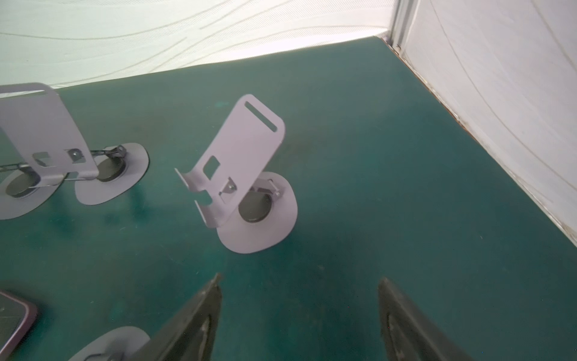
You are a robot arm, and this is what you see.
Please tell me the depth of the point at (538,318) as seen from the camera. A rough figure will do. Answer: Maybe 14 centimetres.
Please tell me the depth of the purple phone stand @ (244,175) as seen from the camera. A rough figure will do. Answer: Maybe 14 centimetres.
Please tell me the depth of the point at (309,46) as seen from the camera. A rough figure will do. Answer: Maybe 41 centimetres.
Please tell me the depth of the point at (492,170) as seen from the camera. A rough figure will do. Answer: Maybe 21 centimetres.
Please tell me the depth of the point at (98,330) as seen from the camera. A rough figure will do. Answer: Maybe 16 centimetres.
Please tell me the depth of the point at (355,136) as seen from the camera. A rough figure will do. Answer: Maybe 26 centimetres.
